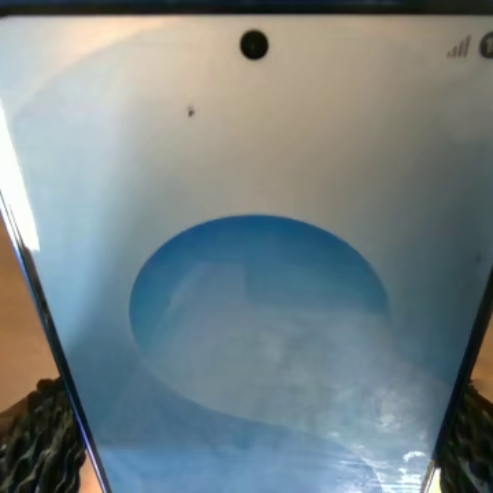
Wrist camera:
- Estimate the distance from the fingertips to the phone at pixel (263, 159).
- 5.6 centimeters in a straight line.
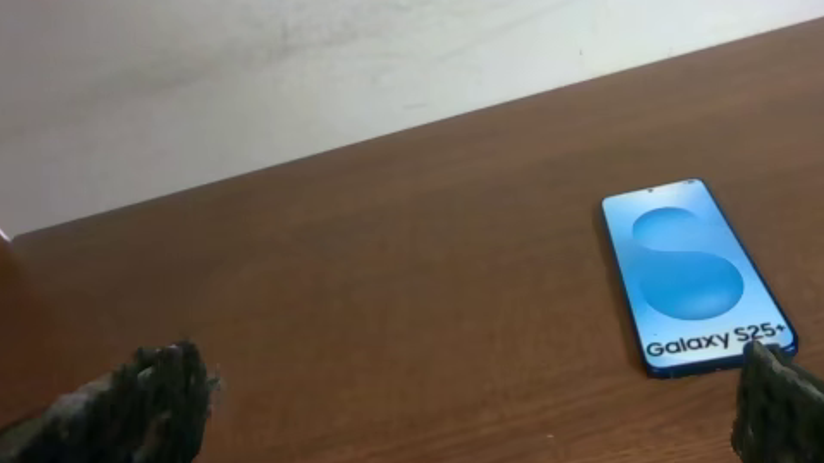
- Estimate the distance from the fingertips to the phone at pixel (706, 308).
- 24.3 centimeters in a straight line.
